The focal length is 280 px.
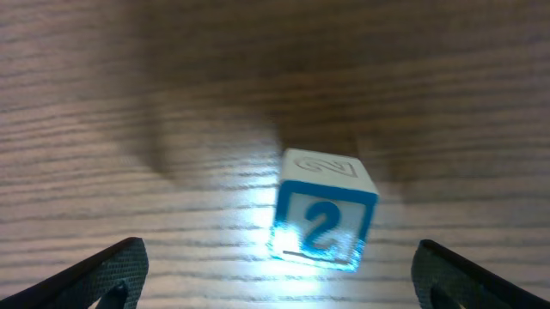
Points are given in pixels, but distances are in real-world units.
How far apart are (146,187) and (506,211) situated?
15.5 cm

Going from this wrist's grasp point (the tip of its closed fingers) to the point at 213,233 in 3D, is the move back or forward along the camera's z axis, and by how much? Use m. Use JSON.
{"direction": "forward", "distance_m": 0.036}

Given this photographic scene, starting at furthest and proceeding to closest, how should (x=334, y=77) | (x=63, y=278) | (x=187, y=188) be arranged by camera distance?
(x=187, y=188) → (x=334, y=77) → (x=63, y=278)

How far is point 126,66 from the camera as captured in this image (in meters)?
0.111

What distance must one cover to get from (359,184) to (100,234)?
128 mm

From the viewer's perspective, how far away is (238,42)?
0.104 metres

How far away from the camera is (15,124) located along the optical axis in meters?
0.123

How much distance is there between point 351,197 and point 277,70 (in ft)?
0.181

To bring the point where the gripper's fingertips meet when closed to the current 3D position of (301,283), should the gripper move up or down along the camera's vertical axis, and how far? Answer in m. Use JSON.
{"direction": "down", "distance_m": 0.029}

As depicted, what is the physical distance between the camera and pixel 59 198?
133mm

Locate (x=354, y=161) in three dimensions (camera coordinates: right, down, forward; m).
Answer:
(0.030, 0.003, 0.108)

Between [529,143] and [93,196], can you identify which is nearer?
[529,143]

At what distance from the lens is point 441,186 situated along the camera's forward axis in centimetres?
11.4

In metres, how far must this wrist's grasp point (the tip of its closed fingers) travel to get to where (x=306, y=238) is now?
0.016

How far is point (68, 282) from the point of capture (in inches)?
2.47

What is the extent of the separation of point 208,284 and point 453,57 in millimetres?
146

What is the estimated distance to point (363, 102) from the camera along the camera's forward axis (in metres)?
0.106

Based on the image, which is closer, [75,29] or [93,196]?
[75,29]

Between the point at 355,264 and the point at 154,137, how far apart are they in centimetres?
9.3

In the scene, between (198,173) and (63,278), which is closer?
(63,278)

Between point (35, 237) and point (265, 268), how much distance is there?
119 mm

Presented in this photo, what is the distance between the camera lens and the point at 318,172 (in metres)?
0.089

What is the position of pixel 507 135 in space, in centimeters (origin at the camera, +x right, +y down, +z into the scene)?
(8.8, -0.8, 10.5)

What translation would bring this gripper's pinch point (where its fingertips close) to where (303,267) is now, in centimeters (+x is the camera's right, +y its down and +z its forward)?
(1.4, 2.0, 3.6)

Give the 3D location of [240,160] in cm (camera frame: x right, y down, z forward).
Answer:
(-1.6, 0.2, 11.8)

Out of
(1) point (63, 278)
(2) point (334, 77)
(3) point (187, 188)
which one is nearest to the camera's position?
(1) point (63, 278)

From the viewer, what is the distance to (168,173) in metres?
0.124
